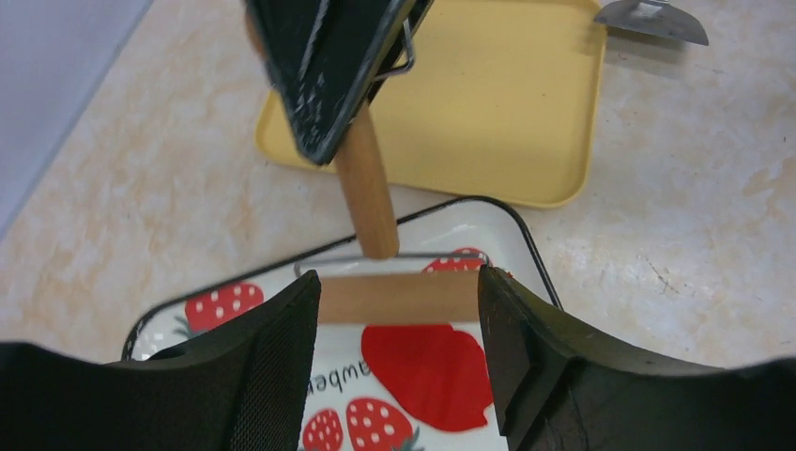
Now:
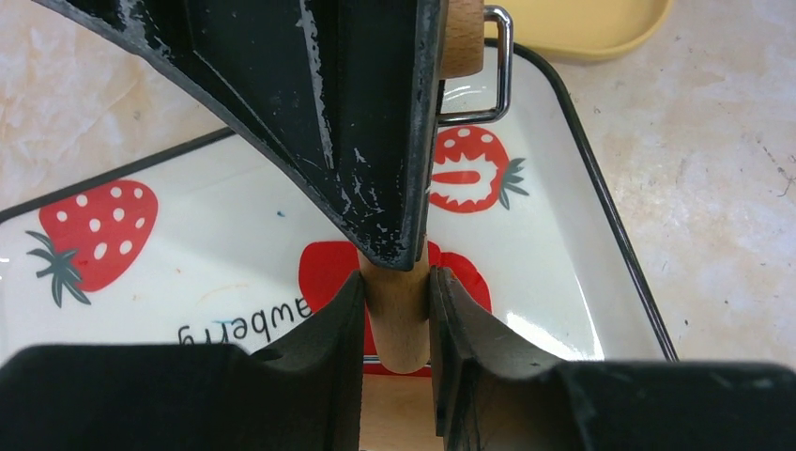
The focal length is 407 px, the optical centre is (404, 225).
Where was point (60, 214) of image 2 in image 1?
[198, 305]
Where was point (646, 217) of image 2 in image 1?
[581, 307]
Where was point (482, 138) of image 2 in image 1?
[479, 255]
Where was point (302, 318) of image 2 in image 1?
[363, 375]
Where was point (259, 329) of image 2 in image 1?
[334, 383]
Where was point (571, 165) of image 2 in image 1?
[533, 275]
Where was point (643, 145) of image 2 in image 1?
[578, 261]
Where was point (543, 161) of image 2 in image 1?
[516, 271]
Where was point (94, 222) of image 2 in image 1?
[219, 310]
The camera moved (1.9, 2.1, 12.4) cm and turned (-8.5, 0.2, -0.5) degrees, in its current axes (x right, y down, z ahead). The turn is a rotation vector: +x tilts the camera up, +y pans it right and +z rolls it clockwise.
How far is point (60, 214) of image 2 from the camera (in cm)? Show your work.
Match in image 1: (198, 305)
Lens distortion: small
Corrected for the turn = (198, 305) rotated by (8.5, -0.2, 0.5) degrees = (199, 242)
Disparity in x = 199 - 60 = 139 px
Pixels from centre = 199 - 404 = -205 px
Depth = (focal length * move right - pixels from centre * move ahead) / disparity = (407 * 1.9 - (-205) * 12.4) / 139 = (773.3 - (-2542)) / 139 = 3315.3 / 139 = 23.9 cm
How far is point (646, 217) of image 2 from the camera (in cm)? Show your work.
Match in image 1: (581, 307)
Lens distortion: small
Corrected for the turn = (581, 307) rotated by (8.5, -0.2, 0.5) degrees = (576, 247)
Disparity in x = 576 - 646 = -70 px
Pixels from centre = 576 - 404 = 172 px
Depth = (focal length * move right - pixels from centre * move ahead) / disparity = (407 * 1.9 - 172 * 12.4) / (-70) = (773.3 - 2132.8) / (-70) = -1359.5 / (-70) = 19.4 cm
